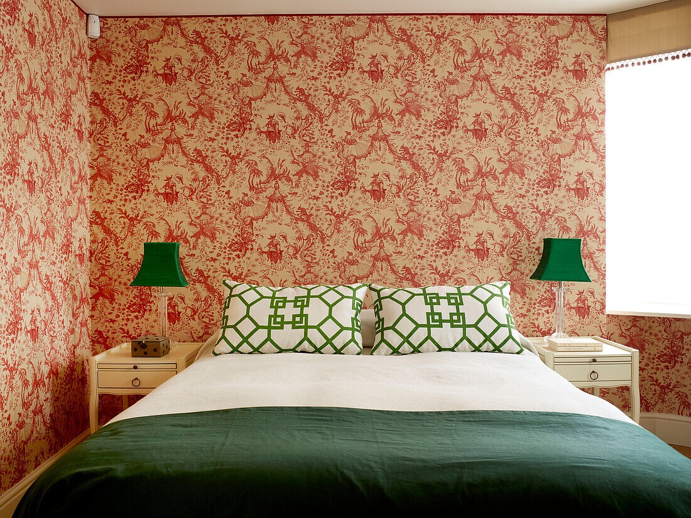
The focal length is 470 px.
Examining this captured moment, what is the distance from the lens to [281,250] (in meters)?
2.93

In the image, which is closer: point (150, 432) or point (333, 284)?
point (150, 432)

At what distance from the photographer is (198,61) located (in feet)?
9.55

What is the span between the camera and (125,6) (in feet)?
9.16

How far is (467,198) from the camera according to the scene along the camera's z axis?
2.92 meters

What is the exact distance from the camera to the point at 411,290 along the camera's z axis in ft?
8.48

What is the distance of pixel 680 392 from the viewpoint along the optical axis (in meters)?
2.88

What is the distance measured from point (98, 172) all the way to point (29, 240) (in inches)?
30.2

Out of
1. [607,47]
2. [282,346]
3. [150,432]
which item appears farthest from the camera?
[607,47]

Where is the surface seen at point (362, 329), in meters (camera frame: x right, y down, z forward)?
(0.09, 0.39, 2.65)

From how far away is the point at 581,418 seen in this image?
59.2 inches

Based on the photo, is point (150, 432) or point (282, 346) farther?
point (282, 346)

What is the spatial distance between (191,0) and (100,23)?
644 mm

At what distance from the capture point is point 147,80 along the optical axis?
2.92 metres

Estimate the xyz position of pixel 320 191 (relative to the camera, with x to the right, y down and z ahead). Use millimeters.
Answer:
(-157, -417, 2916)

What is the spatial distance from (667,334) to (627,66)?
1644mm

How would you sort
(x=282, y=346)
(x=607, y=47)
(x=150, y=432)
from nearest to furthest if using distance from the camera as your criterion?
(x=150, y=432)
(x=282, y=346)
(x=607, y=47)

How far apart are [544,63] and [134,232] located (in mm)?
2733

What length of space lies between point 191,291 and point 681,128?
313cm

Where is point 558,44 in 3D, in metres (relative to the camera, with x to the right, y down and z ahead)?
(1.30, -1.31, 2.91)

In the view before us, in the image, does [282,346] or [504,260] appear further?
[504,260]

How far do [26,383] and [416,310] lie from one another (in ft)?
6.41

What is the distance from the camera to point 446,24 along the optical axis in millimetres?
2904
